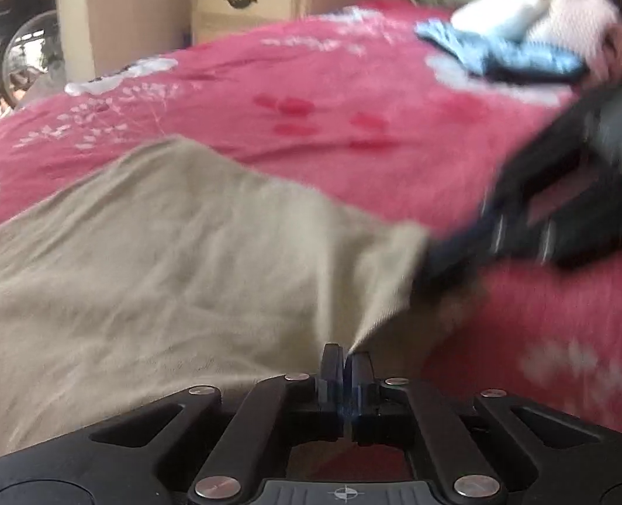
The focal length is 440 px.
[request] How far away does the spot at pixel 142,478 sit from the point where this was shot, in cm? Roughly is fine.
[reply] 6 cm
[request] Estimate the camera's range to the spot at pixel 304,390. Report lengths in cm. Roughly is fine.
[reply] 10 cm
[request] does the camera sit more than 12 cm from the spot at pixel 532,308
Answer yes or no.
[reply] Yes
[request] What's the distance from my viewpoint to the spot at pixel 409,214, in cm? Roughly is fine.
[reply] 31 cm
